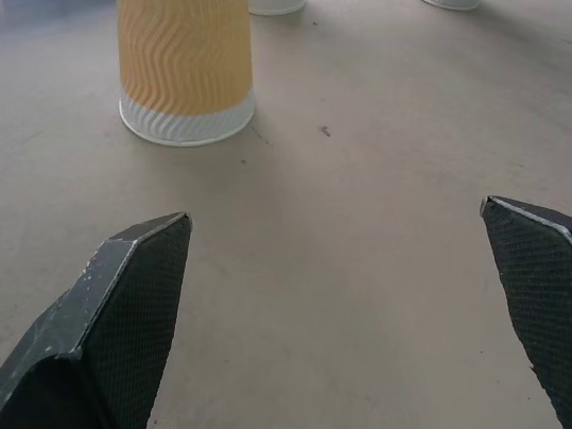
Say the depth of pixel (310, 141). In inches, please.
8.6 inches
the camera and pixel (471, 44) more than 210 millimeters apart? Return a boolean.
true
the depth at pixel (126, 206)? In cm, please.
17.5 centimeters
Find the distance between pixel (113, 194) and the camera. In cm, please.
17.7 centimeters
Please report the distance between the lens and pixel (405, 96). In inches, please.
10.3 inches
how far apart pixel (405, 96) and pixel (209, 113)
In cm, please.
12.8 centimeters
